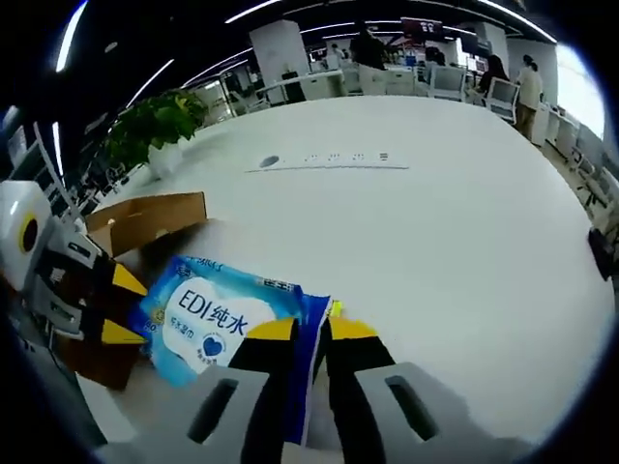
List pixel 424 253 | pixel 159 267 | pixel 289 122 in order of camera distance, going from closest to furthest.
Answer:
pixel 424 253
pixel 159 267
pixel 289 122

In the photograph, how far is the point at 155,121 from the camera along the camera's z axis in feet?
1.326

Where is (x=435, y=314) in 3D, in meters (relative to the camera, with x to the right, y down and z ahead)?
(0.100, 0.069, 0.131)

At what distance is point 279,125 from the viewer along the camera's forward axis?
56.6cm

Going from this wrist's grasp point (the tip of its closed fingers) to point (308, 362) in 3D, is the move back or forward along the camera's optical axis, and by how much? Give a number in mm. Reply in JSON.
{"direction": "back", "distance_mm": 34}

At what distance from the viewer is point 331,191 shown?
265 millimetres

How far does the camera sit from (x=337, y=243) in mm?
205

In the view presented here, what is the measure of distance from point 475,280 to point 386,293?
0.089 m

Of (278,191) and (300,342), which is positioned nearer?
(300,342)

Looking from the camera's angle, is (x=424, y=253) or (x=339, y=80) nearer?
(x=424, y=253)

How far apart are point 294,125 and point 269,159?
215 millimetres

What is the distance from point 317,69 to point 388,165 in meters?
5.437

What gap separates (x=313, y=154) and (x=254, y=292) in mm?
287

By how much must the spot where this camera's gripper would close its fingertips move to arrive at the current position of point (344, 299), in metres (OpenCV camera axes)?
(0.017, 0.004, 0.034)

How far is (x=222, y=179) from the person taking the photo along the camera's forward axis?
14.83 inches

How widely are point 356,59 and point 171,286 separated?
2.724 m

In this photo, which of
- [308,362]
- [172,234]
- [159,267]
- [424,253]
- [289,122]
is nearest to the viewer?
[308,362]

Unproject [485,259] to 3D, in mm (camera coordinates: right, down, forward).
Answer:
(173, 31, 146)

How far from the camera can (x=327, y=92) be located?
242.7 cm

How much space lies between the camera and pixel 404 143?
0.326 metres

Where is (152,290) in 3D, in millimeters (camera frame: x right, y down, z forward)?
(-154, 61, 148)

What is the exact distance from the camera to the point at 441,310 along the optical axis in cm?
13.1

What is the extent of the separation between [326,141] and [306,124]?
0.167 meters

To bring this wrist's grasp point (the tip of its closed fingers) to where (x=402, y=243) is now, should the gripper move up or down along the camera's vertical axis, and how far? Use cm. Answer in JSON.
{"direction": "up", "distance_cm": 4.1}

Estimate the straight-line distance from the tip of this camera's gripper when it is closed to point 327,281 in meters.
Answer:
0.050

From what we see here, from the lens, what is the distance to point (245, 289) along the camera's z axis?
0.473ft

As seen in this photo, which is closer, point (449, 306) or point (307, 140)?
point (449, 306)
